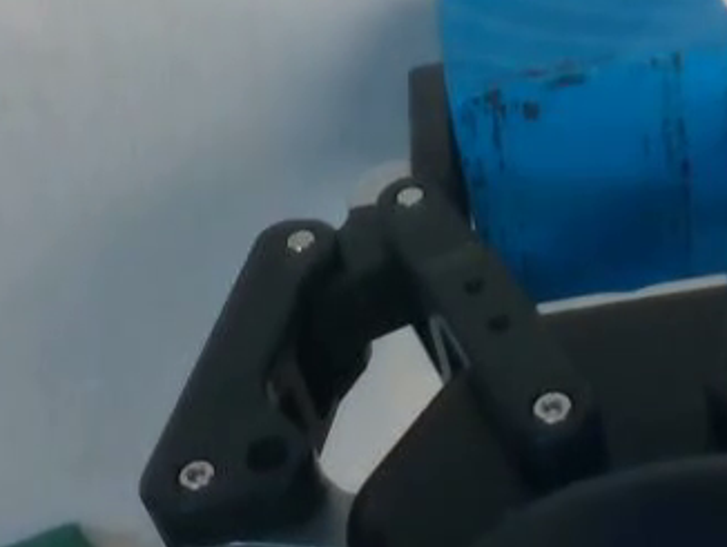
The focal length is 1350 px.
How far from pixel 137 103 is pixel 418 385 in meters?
0.100

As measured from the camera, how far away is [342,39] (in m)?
0.292

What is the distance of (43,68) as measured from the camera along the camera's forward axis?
0.293 metres

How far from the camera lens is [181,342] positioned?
33.1 centimetres

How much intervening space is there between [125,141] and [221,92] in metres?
0.024

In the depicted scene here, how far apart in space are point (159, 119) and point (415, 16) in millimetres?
60

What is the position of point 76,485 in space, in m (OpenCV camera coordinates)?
(-0.073, 0.054, 0.352)

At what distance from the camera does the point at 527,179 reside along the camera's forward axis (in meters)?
0.208

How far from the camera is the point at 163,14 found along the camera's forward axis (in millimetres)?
287

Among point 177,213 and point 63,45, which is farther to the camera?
point 177,213

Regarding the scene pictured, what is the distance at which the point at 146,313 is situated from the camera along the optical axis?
1.069ft

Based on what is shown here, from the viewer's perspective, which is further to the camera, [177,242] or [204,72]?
[177,242]

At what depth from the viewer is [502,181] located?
20.9cm

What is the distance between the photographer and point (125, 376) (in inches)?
13.20

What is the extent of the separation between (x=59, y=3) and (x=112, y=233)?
0.055 m

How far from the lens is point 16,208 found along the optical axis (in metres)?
0.310

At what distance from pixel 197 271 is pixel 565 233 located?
0.130 meters

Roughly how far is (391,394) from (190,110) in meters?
0.091

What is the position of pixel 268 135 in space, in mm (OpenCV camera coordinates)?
(-21, -31, 303)

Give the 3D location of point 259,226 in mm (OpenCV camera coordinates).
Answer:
(-24, -11, 315)
